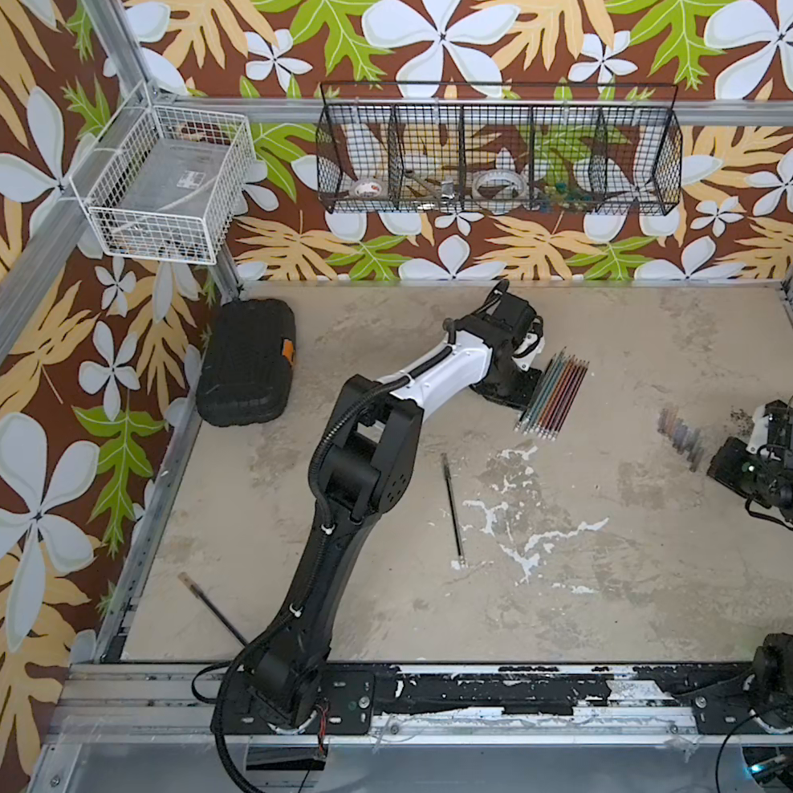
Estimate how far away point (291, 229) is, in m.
1.161
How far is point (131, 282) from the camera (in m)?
0.927
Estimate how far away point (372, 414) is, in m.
0.651
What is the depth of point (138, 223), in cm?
77.6
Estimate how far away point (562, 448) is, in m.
0.996
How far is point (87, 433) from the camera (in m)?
0.816
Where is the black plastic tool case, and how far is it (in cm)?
(247, 367), 101.9 cm
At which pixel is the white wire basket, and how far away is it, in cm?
(152, 205), 83.0 cm
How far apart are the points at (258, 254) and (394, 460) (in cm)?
79.0
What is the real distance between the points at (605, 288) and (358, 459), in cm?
77.6
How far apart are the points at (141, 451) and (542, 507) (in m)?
0.655
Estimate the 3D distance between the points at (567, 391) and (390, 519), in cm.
37.8
